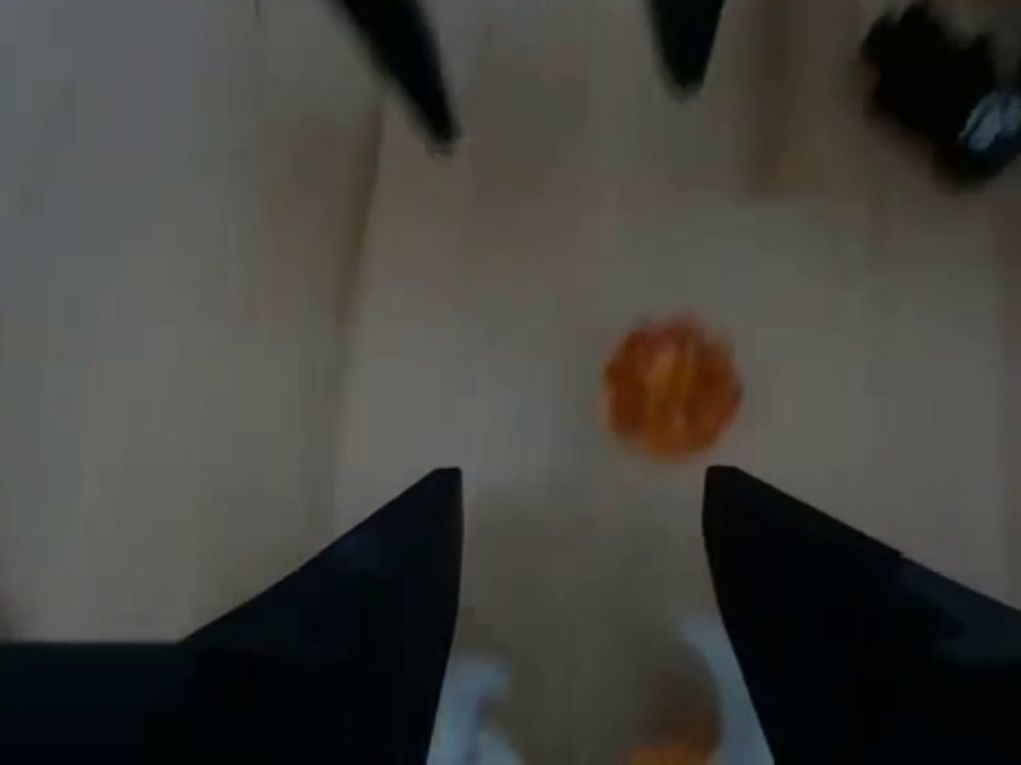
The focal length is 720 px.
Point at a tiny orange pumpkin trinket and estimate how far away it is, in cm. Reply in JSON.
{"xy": [670, 372], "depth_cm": 12.5}
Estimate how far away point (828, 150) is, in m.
0.132
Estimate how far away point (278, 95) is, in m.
0.144
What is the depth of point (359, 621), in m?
0.062
